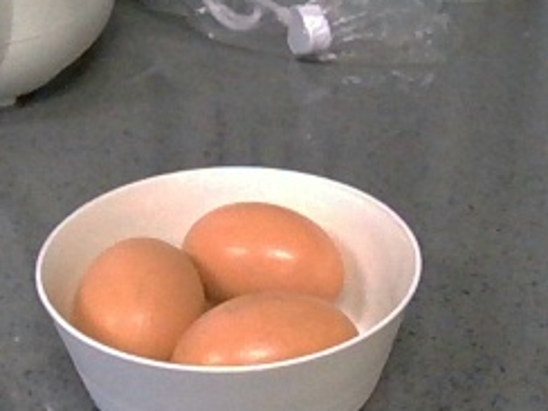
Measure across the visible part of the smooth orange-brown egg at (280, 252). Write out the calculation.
True size: about 5.4 cm
Opposite edges: (185, 251), (344, 254)
Apparent size = sqrt((344 - 185)^2 + (254 - 251)^2) = 159 px
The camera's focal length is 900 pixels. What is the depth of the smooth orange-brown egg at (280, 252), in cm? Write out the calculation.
Depth = focal length * true size / apparent size = 900 * 5.4 / 159 = 30.6 cm
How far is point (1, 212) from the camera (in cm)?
40.5
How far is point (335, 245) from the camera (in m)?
0.313
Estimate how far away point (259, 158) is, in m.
0.452
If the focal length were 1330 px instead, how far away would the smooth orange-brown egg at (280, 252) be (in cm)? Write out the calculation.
Depth = focal length * true size / apparent size = 1330 * 5.4 / 159 = 45.2 cm
